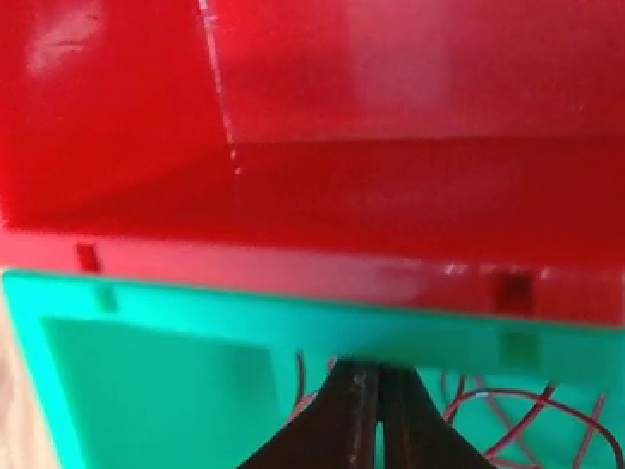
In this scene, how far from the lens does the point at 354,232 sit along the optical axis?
12.8 cm

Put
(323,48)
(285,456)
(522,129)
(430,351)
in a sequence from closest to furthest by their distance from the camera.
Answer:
1. (285,456)
2. (430,351)
3. (522,129)
4. (323,48)

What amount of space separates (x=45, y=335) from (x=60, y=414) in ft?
0.071

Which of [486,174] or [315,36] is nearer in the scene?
[486,174]

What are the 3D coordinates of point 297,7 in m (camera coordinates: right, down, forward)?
(-0.003, -0.059, 0.198)

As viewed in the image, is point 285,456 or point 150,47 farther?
point 150,47

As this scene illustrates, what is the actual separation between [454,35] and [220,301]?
0.286 feet

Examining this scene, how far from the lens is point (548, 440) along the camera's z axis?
196 millimetres

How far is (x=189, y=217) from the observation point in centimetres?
15.5

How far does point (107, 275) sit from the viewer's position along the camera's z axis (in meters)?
0.153

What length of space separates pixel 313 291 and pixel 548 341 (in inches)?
1.58

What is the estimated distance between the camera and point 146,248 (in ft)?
0.474

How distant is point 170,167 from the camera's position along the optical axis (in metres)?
0.205

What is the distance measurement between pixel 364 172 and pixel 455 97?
0.109 feet

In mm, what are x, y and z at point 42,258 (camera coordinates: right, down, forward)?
(-57, 5, 162)

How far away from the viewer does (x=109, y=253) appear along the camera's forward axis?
0.493 ft

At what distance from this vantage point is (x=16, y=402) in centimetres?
34.8

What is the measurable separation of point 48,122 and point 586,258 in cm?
12.6

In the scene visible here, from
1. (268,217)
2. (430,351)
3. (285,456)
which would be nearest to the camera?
(285,456)

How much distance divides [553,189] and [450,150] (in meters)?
0.044

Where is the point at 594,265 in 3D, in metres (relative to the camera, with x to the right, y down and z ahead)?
(0.039, 0.004, 0.098)

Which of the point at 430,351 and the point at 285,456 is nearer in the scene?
the point at 285,456

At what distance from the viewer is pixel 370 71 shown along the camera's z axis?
0.629ft
